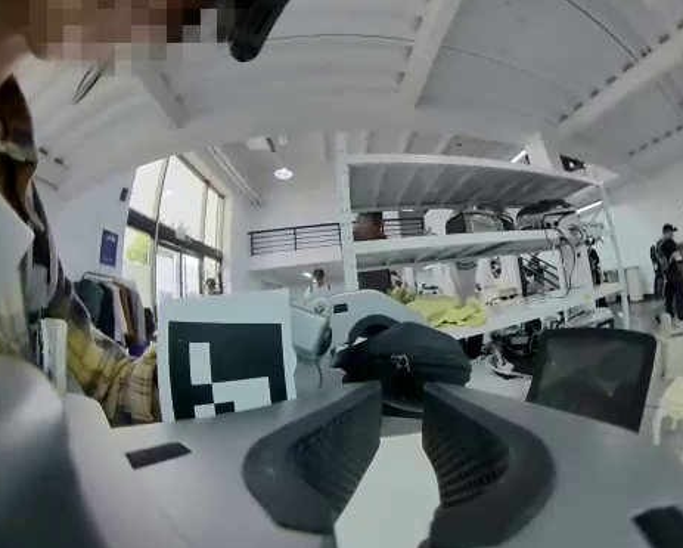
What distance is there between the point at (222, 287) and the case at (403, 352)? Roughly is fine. ~231 inches
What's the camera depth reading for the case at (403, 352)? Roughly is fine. ~4 inches
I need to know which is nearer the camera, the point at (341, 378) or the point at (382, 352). The point at (382, 352)
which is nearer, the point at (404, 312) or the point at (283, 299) The point at (283, 299)
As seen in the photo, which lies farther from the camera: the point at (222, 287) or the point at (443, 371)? The point at (222, 287)
